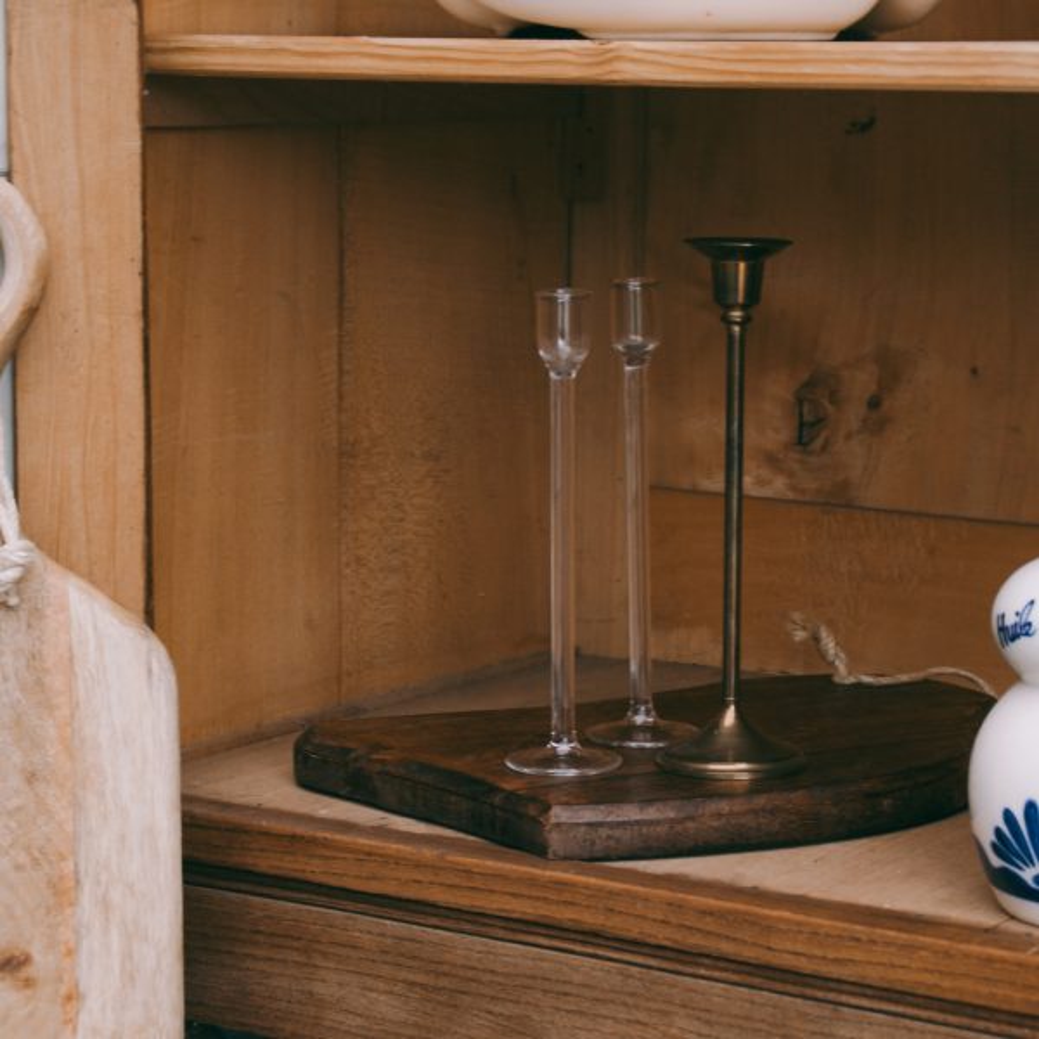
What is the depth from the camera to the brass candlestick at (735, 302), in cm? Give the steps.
Opposite edges: (728, 236), (728, 778)
True span across the view ≈ 26.4 cm
Span in the image = 778 - 236 = 542 px
Focal length ≈ 4110 px
Distance = focal length · true span / span in the image = 4110 · 26.4 / 542 = 200.2 cm
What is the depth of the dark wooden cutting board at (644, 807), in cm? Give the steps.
Opposite edges: (293, 772), (991, 707)
True span across the view ≈ 34.1 cm
Span in the image = √((991 - 293)² + (772 - 707)²) = 701 px
Distance = focal length · true span / span in the image = 4110 · 34.1 / 701 = 199.9 cm
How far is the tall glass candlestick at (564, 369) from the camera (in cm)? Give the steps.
Opposite edges: (564, 288), (561, 779)
True span across the view ≈ 23.9 cm
Span in the image = √((564 - 561)² + (779 - 288)²) = 491 px
Distance = focal length · true span / span in the image = 4110 · 23.9 / 491 = 200.1 cm
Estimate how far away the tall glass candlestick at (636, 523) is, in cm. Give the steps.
Opposite edges: (651, 282), (624, 749)
True span across the view ≈ 23.5 cm
Span in the image = √((651 - 624)² + (749 - 282)²) = 468 px
Distance = focal length · true span / span in the image = 4110 · 23.5 / 468 = 206.4 cm
